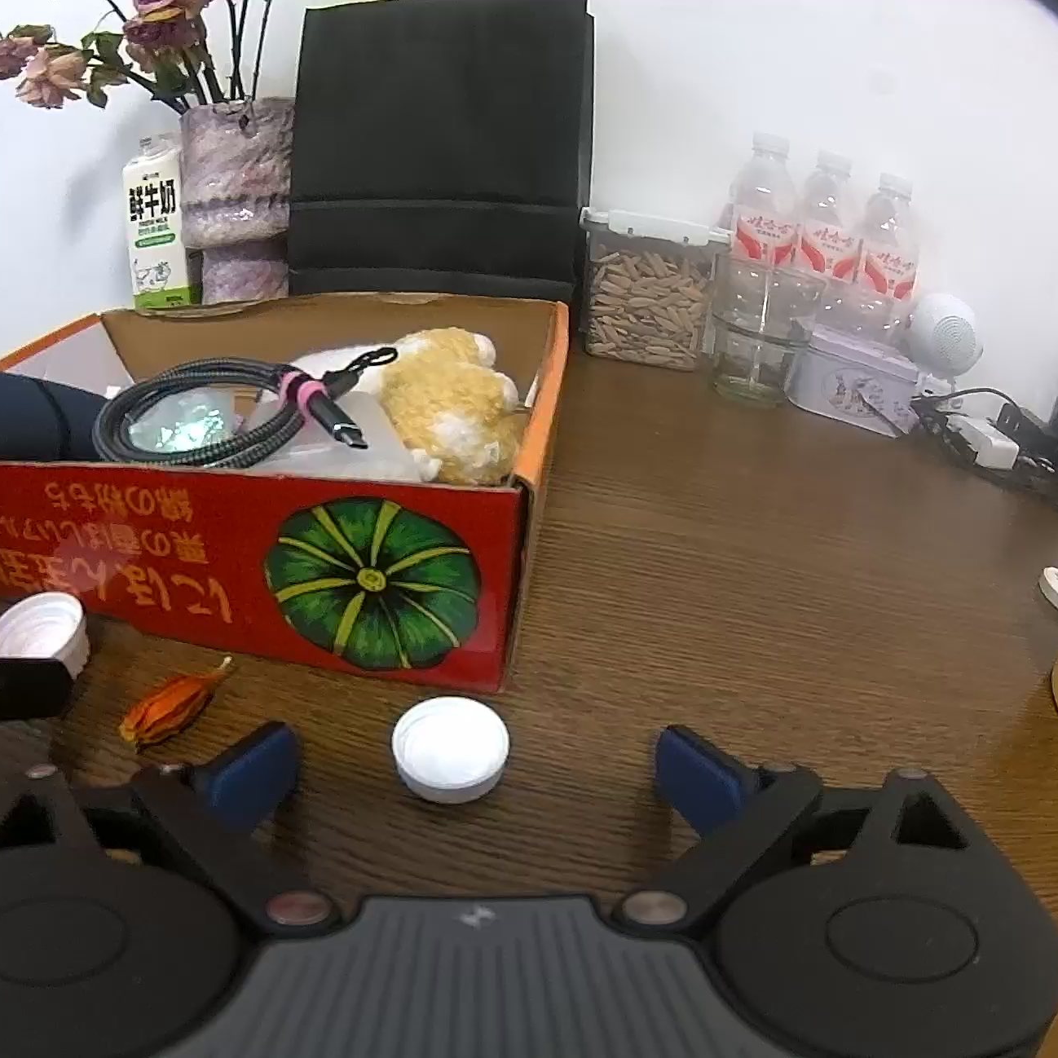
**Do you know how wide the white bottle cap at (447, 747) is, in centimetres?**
3.0cm

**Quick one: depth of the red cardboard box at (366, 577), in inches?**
6.1in

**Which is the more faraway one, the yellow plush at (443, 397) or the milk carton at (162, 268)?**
the milk carton

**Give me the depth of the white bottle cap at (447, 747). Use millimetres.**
153mm

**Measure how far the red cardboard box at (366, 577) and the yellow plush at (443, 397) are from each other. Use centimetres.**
11.7cm

